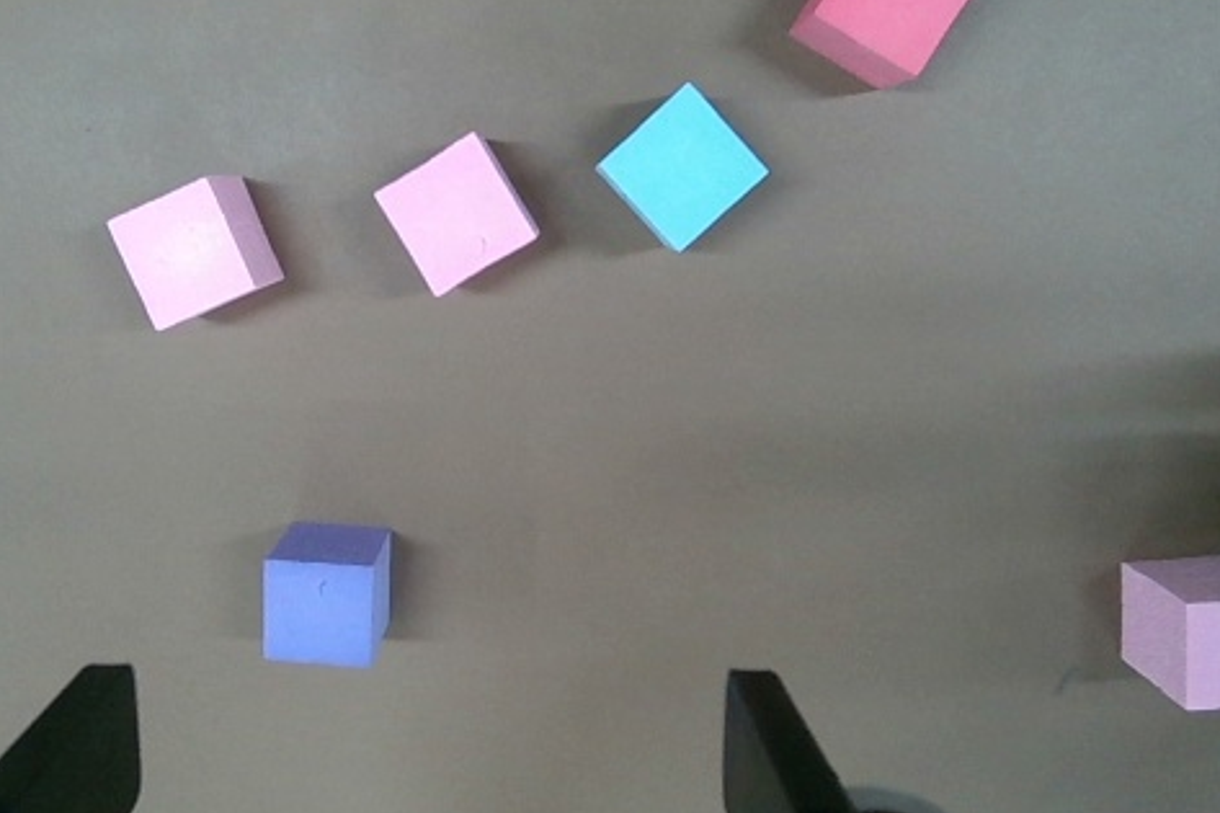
Suppose a detector swapped the horizontal pixel positions of the light blue block @ (682, 169) and the purple cube @ (1216, 628), with x growing rightward. Would the x-value it gives the light blue block @ (682, 169) be too small or too large?

too large

Swiping on a touchscreen showing this image from the purple cube @ (1216, 628) straight over to the light blue block @ (682, 169), would the swipe go left or right?

left

